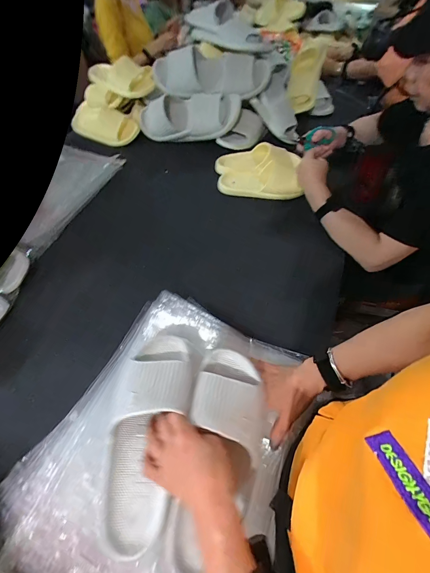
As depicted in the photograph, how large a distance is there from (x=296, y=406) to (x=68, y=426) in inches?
13.95

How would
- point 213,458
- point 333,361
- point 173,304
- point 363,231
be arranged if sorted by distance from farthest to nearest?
1. point 363,231
2. point 173,304
3. point 333,361
4. point 213,458

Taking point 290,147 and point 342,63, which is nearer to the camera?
point 290,147

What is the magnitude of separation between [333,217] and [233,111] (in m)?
0.496

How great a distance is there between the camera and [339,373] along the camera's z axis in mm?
399

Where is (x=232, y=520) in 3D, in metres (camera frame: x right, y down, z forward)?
(0.017, 0.226, 0.271)

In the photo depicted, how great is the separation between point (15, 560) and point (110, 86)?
1.223m

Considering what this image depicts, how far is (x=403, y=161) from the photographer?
74.5 cm

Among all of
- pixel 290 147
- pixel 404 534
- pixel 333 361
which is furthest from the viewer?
pixel 290 147

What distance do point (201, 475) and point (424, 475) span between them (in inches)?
8.44

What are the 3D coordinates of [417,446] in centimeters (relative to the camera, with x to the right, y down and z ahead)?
(11.3, 8.9, 15.7)

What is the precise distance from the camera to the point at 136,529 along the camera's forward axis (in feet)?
1.081

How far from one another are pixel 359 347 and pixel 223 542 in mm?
276

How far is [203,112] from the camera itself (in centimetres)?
86.5

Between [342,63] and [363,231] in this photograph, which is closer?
[363,231]

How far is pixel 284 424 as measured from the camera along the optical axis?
434 mm

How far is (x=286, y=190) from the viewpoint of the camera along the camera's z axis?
2.910 ft

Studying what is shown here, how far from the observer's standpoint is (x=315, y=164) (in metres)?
0.676

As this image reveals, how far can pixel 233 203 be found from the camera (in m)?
0.806

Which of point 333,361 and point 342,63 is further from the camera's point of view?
point 342,63

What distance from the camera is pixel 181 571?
308 millimetres

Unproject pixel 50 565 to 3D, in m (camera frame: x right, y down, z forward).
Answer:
(-0.201, 0.341, 0.342)

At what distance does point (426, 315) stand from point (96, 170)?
931 mm
